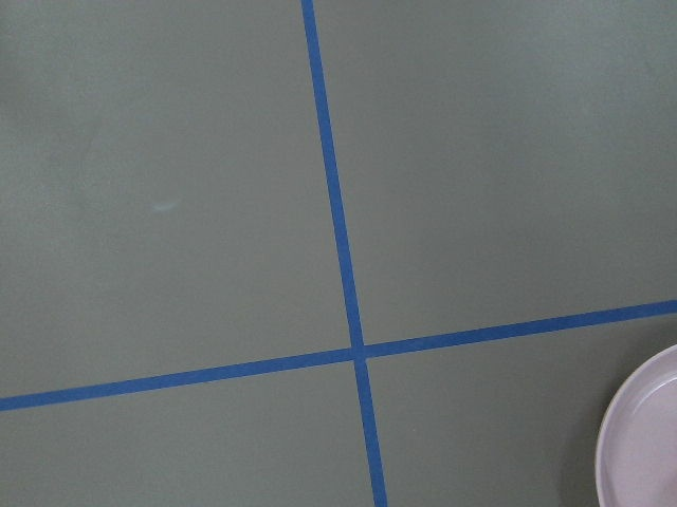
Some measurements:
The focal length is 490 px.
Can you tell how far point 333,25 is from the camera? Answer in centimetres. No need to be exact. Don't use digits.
Forty-four centimetres.
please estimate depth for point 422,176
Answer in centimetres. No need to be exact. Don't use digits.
Forty-two centimetres.
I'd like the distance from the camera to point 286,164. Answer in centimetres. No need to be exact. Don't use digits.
Forty-three centimetres.
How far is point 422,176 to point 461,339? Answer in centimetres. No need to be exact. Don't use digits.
Fourteen centimetres.
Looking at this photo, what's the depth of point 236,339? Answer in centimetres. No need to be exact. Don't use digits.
Forty-one centimetres.
